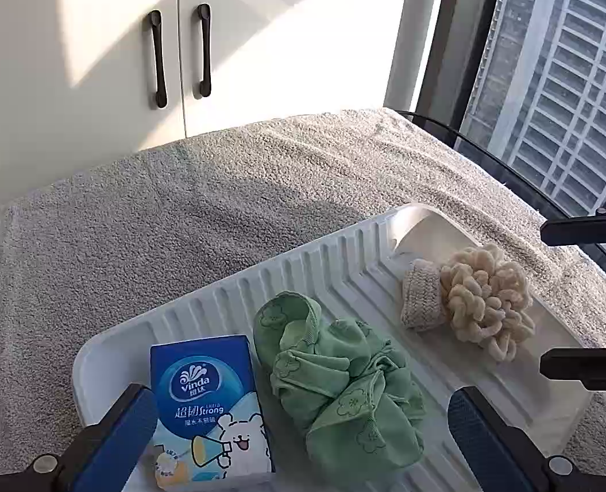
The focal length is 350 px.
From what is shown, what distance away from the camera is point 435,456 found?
0.16 meters

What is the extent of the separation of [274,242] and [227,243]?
0.04 m

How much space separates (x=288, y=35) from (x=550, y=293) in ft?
1.51

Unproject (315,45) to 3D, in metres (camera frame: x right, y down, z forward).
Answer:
(0.019, -0.311, 0.483)

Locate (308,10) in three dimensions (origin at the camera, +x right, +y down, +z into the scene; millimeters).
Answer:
(8, -348, 436)

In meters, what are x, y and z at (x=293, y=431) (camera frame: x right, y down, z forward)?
(-0.005, 0.094, 0.164)

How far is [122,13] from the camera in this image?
30.6cm

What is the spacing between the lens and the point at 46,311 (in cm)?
20.0

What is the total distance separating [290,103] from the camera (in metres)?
0.53

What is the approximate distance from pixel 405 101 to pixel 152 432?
70.7 centimetres

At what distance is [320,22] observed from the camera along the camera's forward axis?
45.8 cm

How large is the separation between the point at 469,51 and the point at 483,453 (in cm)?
71.1

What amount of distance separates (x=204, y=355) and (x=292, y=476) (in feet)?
0.25

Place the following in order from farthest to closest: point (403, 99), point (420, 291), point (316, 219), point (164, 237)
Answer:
point (403, 99) > point (316, 219) > point (164, 237) > point (420, 291)

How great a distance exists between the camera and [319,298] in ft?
0.76

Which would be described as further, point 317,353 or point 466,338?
point 466,338

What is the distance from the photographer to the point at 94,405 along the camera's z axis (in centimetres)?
13.4

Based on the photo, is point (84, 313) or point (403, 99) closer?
point (84, 313)

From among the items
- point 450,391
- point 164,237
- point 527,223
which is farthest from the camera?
point 527,223

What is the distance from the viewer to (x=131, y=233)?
0.26 meters

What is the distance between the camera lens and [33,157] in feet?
1.12

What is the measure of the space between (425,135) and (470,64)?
30.0 cm

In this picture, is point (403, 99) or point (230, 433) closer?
point (230, 433)
